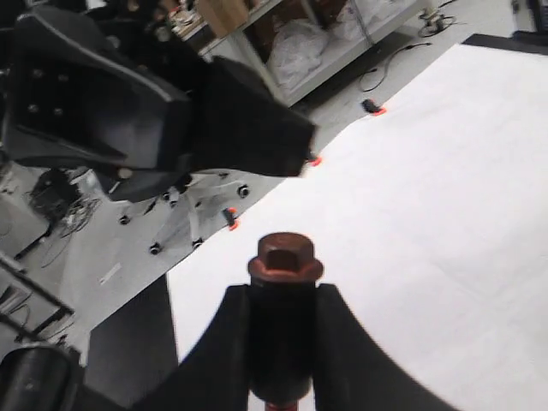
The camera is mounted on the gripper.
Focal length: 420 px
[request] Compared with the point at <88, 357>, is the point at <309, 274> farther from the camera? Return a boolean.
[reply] false
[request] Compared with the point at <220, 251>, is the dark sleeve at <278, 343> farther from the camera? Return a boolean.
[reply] false
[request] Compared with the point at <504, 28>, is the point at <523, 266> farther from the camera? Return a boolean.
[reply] false
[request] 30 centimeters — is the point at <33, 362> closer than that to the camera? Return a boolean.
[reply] false
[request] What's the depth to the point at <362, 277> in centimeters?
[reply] I'd estimate 46.4 centimeters.
